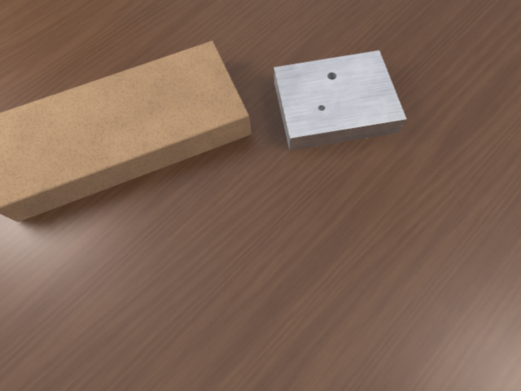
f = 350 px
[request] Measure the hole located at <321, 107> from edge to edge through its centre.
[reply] 5 millimetres
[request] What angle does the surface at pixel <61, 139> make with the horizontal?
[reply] 0°
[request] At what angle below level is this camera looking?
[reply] 67°
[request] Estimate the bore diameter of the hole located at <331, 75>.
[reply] 7 millimetres
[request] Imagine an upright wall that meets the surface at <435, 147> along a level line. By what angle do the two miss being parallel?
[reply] 90°
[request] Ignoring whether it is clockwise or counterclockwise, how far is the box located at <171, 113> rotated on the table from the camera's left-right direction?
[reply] 22°
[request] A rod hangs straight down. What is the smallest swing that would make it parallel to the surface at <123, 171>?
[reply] 0°
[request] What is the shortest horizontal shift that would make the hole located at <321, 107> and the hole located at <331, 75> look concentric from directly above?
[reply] 32 millimetres
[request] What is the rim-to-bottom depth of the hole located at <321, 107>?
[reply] 4 millimetres
